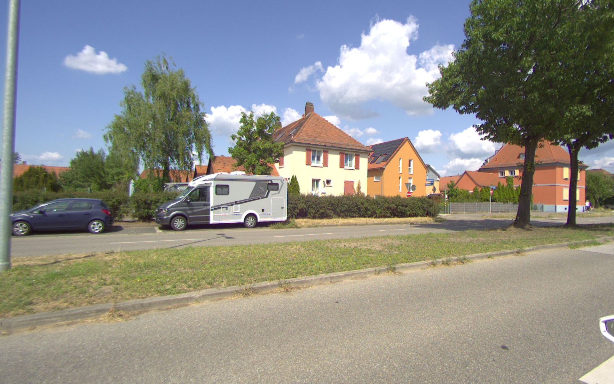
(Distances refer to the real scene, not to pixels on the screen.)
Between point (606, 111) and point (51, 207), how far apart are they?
24.0m

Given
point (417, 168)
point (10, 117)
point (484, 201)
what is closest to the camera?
point (10, 117)

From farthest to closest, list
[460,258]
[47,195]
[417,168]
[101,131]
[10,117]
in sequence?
[417,168]
[101,131]
[47,195]
[460,258]
[10,117]

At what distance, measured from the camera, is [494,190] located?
38765 mm

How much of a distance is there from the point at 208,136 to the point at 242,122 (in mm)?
10404

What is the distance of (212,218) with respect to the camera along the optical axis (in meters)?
16.2

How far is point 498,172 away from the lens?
4882 cm

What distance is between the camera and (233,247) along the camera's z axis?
770cm

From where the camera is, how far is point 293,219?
1834 cm

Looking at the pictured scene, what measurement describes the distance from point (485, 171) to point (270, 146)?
1663 inches

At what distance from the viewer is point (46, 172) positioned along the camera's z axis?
21231mm

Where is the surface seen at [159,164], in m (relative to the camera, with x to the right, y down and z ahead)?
(-13.21, -2.53, 27.73)

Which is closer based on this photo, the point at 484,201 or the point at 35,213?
the point at 35,213

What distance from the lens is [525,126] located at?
1439 centimetres

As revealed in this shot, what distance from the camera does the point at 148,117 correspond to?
2508cm

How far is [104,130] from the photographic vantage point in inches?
1161

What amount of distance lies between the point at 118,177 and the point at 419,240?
24.5m

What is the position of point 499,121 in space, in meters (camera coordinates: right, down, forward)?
(7.87, -2.88, 12.99)

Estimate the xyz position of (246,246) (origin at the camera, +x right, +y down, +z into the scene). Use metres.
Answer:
(-1.55, 1.23, 7.75)

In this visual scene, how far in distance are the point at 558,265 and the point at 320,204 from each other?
15781mm

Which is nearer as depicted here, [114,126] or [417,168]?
[114,126]

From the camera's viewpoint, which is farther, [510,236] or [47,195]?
[47,195]

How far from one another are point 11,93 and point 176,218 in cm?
1077
